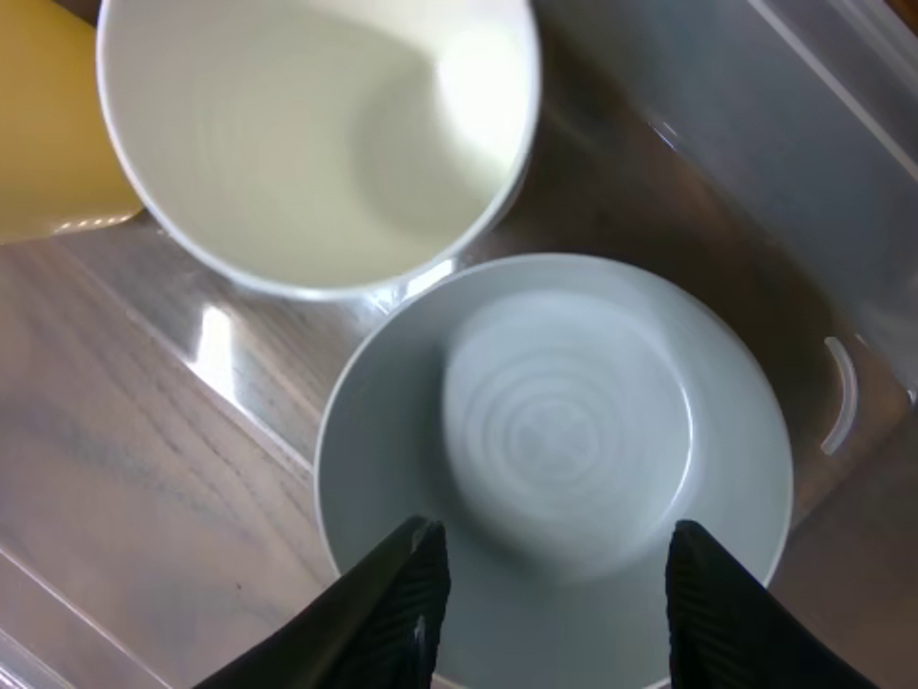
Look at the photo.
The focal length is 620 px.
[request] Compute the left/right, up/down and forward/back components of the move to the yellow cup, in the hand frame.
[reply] Left by 11.6 centimetres, up by 4.7 centimetres, forward by 6.7 centimetres.
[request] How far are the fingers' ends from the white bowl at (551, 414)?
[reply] 11.0 centimetres.
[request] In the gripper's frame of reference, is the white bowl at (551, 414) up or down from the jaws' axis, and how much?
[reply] Down by 3.5 centimetres.
